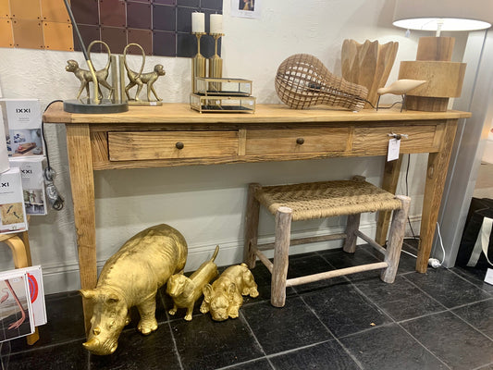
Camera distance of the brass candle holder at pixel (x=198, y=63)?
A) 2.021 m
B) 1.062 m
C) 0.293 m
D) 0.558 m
A) 2.021 m

